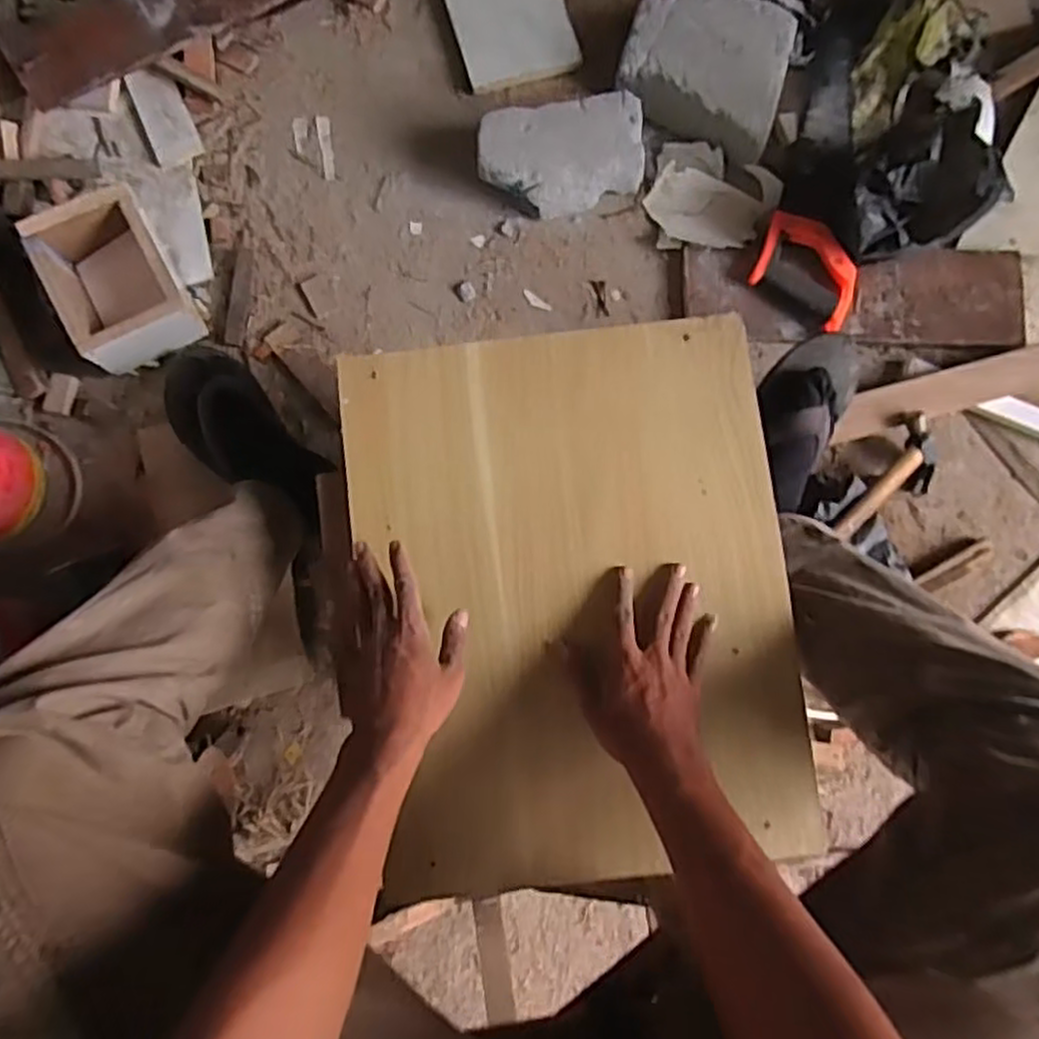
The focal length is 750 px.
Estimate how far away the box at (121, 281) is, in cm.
88.0
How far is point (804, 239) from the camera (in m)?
0.906
